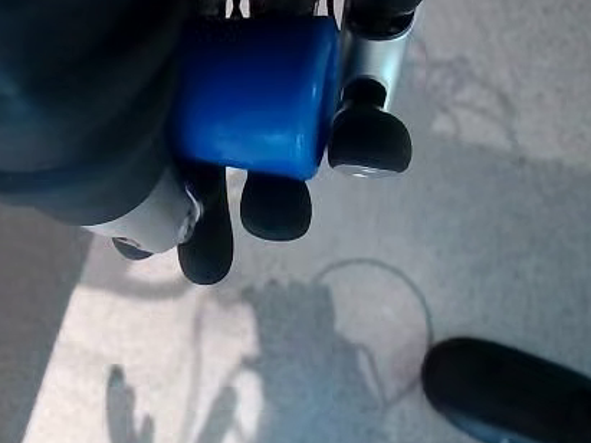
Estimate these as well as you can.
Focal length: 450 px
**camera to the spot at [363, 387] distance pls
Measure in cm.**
roughly 39cm

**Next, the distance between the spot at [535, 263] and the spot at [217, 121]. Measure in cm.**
roughly 39cm

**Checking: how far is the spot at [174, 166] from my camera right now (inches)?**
roughly 3in

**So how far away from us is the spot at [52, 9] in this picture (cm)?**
roughly 4cm

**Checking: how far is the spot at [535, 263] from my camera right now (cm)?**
roughly 41cm

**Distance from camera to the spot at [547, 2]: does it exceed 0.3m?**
yep

